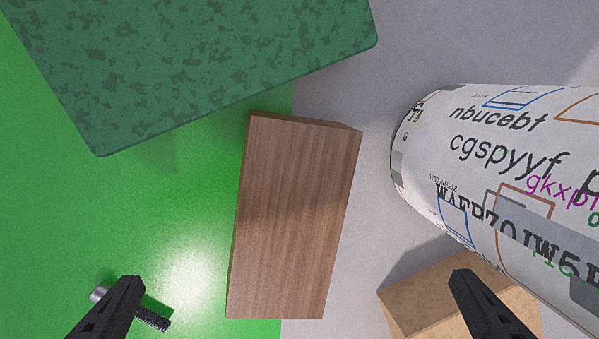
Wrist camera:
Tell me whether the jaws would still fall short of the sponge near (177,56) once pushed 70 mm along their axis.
No.
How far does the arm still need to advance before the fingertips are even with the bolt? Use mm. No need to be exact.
14 mm.
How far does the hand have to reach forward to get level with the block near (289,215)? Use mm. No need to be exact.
23 mm.
